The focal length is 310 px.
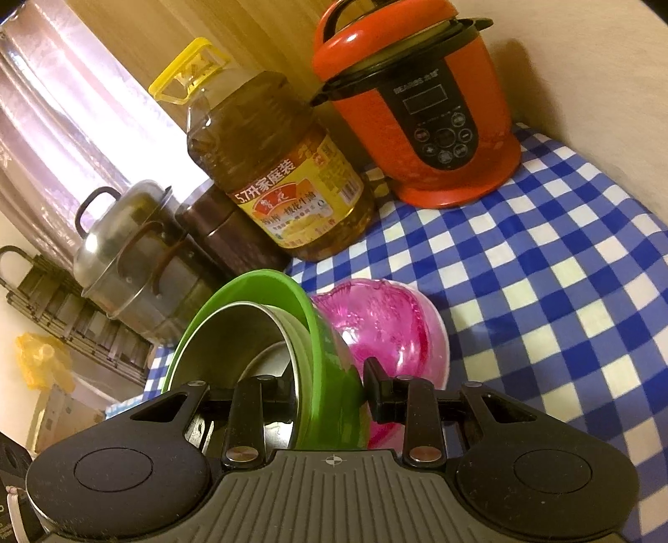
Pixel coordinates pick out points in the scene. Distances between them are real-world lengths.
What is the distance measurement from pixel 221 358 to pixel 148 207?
429 millimetres

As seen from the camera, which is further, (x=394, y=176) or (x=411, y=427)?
(x=394, y=176)

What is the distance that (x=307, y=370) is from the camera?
107mm

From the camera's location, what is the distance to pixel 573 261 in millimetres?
228

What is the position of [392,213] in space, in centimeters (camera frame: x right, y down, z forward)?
(8.6, -10.8, 43.4)

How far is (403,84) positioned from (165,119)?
1365mm

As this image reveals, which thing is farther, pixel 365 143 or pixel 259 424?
pixel 365 143

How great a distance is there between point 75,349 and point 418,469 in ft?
7.667

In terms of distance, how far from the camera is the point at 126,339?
1.988 meters

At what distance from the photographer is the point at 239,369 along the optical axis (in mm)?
177

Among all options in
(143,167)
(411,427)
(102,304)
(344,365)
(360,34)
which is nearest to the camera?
(411,427)

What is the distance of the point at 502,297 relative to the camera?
26.0cm

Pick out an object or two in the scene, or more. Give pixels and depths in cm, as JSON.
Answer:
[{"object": "green bowl", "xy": [251, 288], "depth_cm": 17.1}]

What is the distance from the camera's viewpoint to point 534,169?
318 millimetres

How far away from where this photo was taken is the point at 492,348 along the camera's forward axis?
23.8 cm

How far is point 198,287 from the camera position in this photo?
0.539 m

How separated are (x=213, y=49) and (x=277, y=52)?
16.0cm

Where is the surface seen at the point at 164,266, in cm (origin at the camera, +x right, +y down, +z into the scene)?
(-25.7, -3.3, 42.6)
